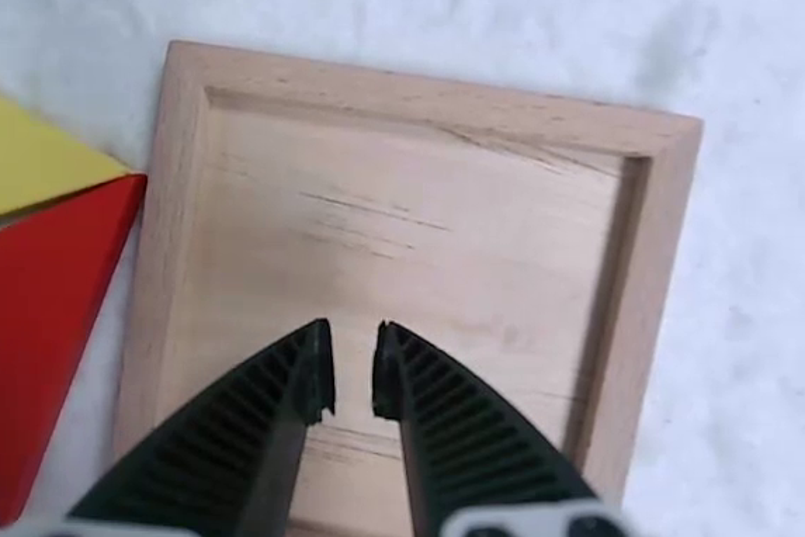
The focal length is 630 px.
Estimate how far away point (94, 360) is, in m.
0.159
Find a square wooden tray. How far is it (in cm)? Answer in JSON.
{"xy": [500, 221], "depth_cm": 15.1}
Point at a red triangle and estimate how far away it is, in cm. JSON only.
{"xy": [0, 309], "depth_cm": 15.6}
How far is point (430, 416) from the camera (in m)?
0.101
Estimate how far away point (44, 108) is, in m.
0.154
